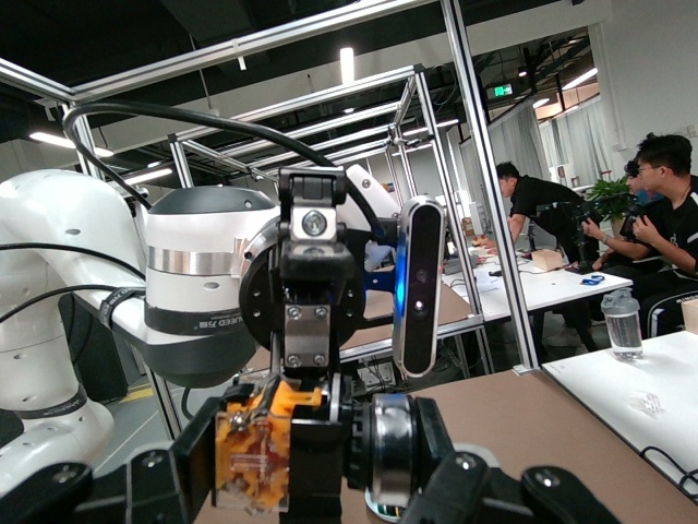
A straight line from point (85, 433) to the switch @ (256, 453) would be seven hundred fifty-one millimetres long.
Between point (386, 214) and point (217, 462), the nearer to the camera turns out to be point (217, 462).
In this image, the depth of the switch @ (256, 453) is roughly one hundred thirty-one millimetres.
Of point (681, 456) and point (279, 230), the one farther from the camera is point (681, 456).
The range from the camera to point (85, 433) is seven hundred nine millimetres.
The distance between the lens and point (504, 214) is one thousand two hundred seventy-one millimetres.
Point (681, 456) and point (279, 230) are one thousand four millimetres apart.
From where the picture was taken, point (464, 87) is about one thousand two hundred twenty-eight millimetres away.
